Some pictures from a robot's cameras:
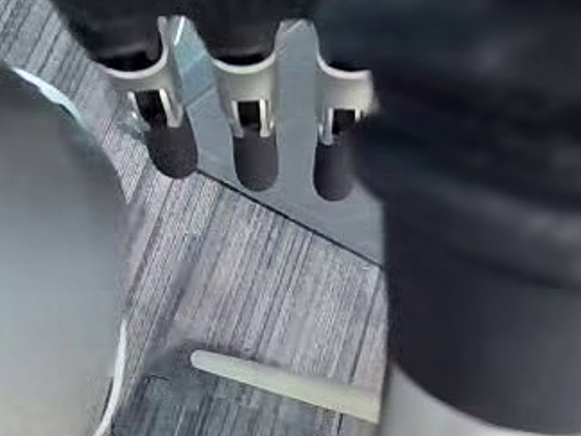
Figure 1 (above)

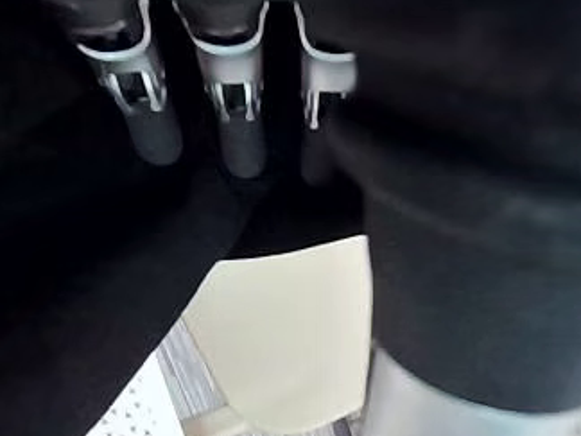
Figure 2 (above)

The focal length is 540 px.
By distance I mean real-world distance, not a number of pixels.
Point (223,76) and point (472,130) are 72mm apart.
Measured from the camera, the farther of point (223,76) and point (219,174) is point (219,174).
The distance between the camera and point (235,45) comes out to 109mm.
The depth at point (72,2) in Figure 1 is 94mm.
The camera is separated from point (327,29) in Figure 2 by 65mm.
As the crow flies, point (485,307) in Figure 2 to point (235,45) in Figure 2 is 70mm.
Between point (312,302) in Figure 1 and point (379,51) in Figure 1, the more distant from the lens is point (312,302) in Figure 1.
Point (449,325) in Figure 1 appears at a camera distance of 64mm.
